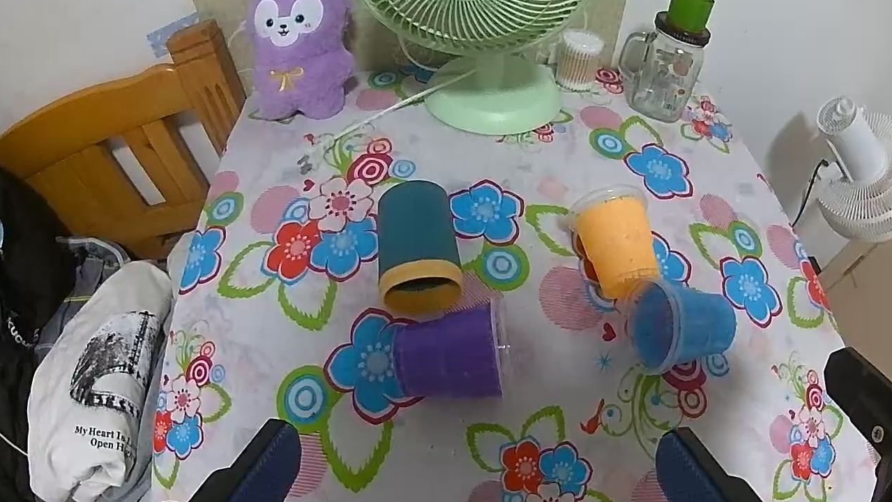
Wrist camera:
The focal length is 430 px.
the purple cup at pixel (449,352)_width = 7 cm
sensor-to-purple cup at pixel (449,352) distance = 28 cm
closest to lens, the purple plush at pixel (301,38) or the blue cup at pixel (681,325) = the blue cup
